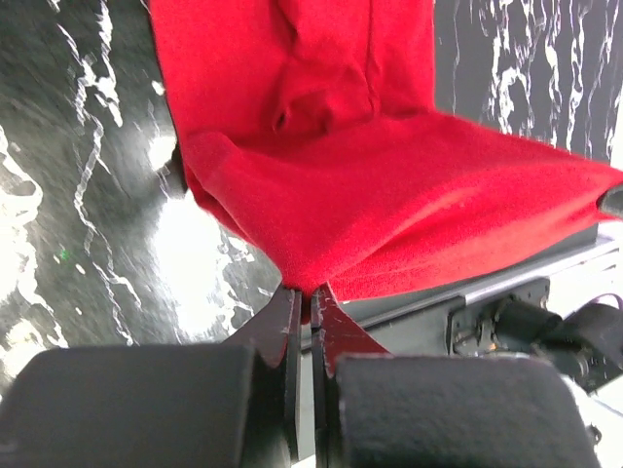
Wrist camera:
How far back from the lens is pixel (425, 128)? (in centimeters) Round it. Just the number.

30

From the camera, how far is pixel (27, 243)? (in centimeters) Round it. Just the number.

24

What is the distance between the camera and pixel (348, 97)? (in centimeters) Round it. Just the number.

30

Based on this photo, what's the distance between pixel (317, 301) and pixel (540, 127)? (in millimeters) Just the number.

474

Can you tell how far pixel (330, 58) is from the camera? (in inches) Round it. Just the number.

11

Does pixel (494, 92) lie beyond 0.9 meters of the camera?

no

